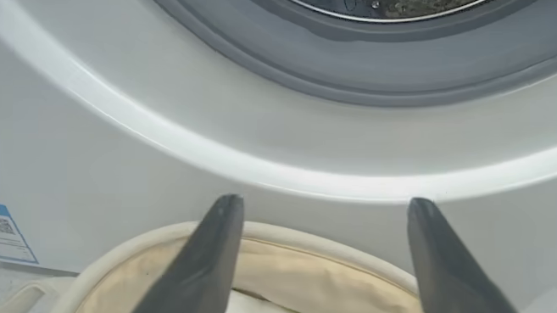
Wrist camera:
i need the depth for point (73,25)
Measure in centimetres.
Answer: 24.9
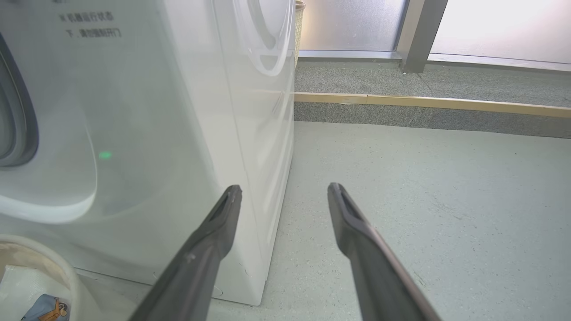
i need the depth for point (164,81)
Measure in centimetres.
Answer: 10.4
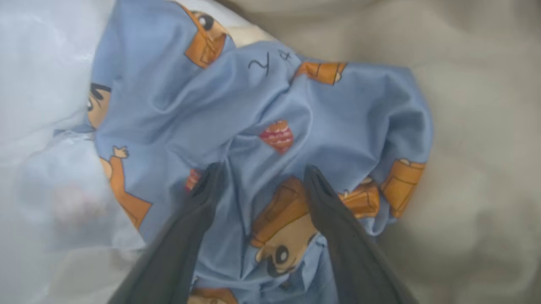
i need the depth for point (65,49)
Measure in centimetres.
Answer: 10.3
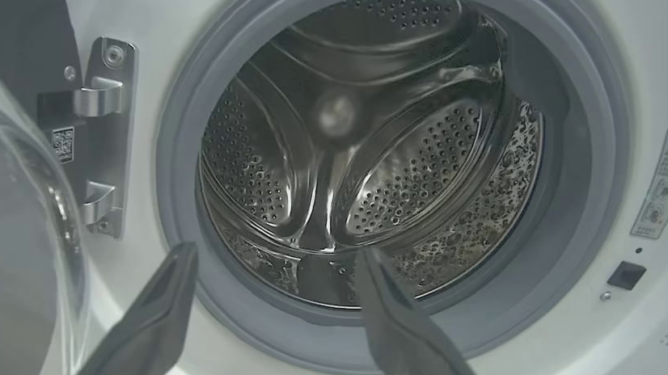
i need the depth for point (155,215)
Measure in centimetres.
Answer: 28.3
